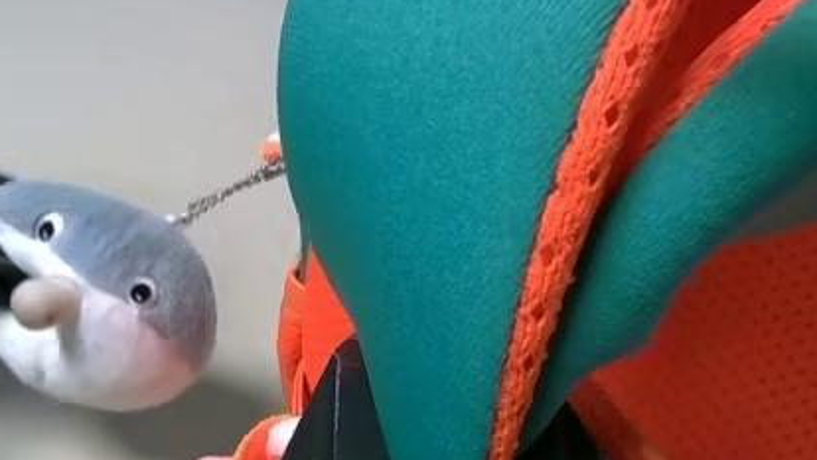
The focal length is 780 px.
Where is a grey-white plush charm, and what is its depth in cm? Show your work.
Location: (109, 326)
Opposite edges: (83, 191), (112, 410)
Apparent size = √((112 - 83)² + (410 - 191)²) = 221 px
True size ≈ 6.6 cm
Depth = focal length × true size / apparent size = 780 × 6.6 / 221 = 23.3 cm
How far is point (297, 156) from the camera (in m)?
0.087
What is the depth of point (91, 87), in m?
0.543
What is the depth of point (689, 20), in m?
0.068
